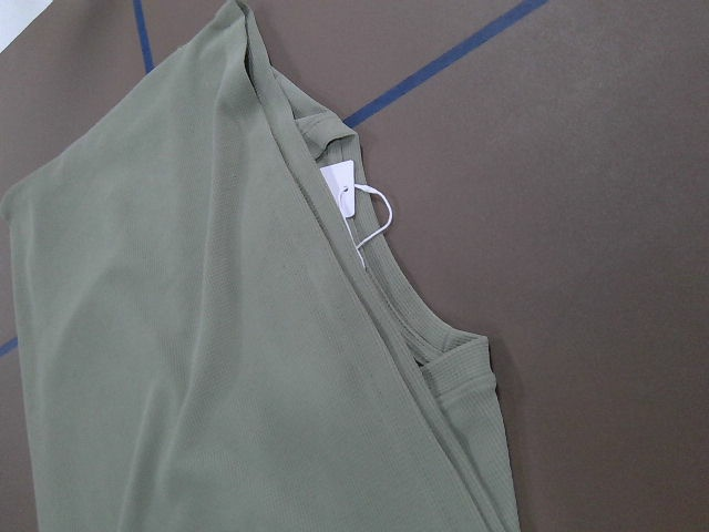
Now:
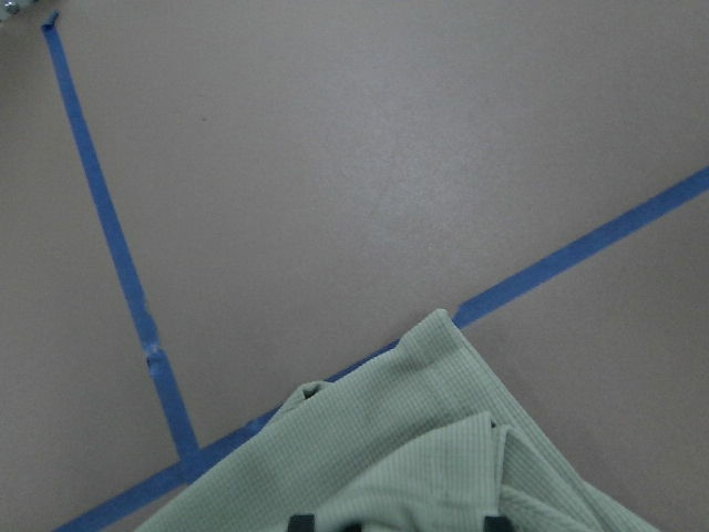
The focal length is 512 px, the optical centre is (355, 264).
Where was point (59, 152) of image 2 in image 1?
[132, 53]
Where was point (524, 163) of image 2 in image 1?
[387, 25]
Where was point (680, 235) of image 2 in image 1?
[471, 69]
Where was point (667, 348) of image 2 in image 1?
[436, 150]
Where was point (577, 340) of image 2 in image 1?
[385, 149]
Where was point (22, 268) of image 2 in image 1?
[113, 129]
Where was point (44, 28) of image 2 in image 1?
out of view
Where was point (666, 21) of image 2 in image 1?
out of view
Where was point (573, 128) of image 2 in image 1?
out of view
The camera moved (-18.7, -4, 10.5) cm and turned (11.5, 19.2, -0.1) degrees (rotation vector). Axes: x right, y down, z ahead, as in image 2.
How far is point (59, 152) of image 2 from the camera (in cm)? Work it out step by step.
Same point in image 1: (132, 53)
Lens distortion: small
Corrected for the turn = (132, 53) rotated by (-11.5, -19.2, 0.1) degrees = (-91, 131)
Shift in x = -91 - 59 = -150 px
Pixels from centre = -91 - 355 = -446 px
Depth = (focal length * move right - pixels from centre * move ahead) / shift = (512 * (-18.7) - (-446) * 10.5) / (-150) = (-9574.4 - (-4683)) / (-150) = -4891.4 / (-150) = 32.6 cm
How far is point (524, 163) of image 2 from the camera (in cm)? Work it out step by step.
Same point in image 1: (387, 25)
Lens distortion: small
Corrected for the turn = (387, 25) rotated by (-11.5, -19.2, 0.1) degrees = (215, 136)
Shift in x = 215 - 524 = -309 px
Pixels from centre = 215 - 355 = -140 px
Depth = (focal length * move right - pixels from centre * move ahead) / shift = (512 * (-18.7) - (-140) * 10.5) / (-309) = (-9574.4 - (-1470)) / (-309) = -8104.4 / (-309) = 26.2 cm
